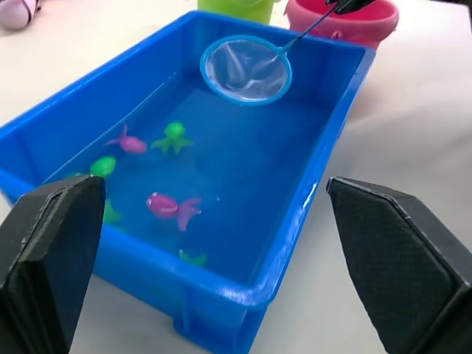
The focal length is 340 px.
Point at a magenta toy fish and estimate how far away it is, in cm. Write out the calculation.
Pixel: (160, 204)
Edges: (148, 209), (194, 215)
Apparent size = √((194 - 148)² + (215 - 209)²) = 46 px
Real size ≈ 3.4 cm
Distance = focal length · real size / apparent size = 340 · 3.4 / 46 = 25.1 cm
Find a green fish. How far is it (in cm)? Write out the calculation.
Pixel: (174, 139)
Edges: (158, 147), (185, 132)
Apparent size = √((185 - 158)² + (147 - 132)²) = 31 px
Real size ≈ 2.9 cm
Distance = focal length · real size / apparent size = 340 · 2.9 / 31 = 31.8 cm
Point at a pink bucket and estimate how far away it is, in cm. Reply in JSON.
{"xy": [366, 25], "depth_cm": 33.6}
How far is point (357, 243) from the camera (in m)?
0.085
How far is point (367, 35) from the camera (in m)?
0.343
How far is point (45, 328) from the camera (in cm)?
6.4
